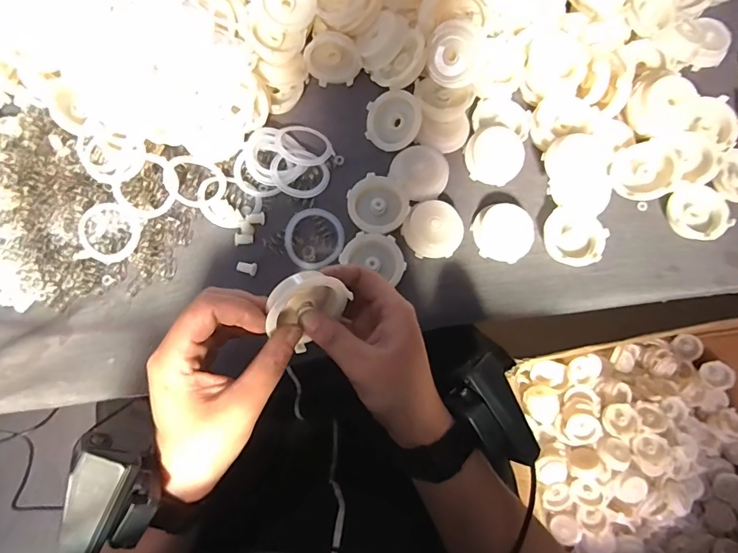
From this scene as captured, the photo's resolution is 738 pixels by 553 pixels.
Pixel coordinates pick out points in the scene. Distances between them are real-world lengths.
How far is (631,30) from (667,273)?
0.776ft

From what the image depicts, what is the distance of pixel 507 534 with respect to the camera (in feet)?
0.93

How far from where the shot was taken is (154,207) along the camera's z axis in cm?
39.6

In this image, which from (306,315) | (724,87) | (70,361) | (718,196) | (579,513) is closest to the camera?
(306,315)

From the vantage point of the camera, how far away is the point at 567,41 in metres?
0.42

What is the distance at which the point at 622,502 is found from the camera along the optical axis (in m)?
0.75

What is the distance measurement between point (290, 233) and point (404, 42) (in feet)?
0.66

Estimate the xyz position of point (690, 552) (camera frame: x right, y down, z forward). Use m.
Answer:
(0.566, 0.487, 0.782)

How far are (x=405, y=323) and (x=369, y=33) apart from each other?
0.955 feet

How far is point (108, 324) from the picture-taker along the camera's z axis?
0.38 meters

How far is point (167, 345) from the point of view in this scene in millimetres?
230

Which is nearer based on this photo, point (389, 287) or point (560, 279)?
point (389, 287)

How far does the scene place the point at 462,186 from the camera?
0.42 meters

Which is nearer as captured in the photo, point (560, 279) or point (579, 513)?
point (560, 279)

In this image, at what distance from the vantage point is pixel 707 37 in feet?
1.49

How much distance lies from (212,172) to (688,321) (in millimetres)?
755

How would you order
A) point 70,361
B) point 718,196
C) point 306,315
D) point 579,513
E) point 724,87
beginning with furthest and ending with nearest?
point 579,513 > point 724,87 > point 718,196 > point 70,361 > point 306,315

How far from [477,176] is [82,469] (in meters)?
0.37

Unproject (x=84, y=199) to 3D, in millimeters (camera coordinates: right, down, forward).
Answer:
(-253, -69, 390)

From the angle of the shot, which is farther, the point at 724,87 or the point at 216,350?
the point at 724,87

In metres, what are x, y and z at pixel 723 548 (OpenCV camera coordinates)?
(0.622, 0.478, 0.780)

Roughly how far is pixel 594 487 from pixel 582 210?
0.54 metres

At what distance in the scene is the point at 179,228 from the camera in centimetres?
39.3
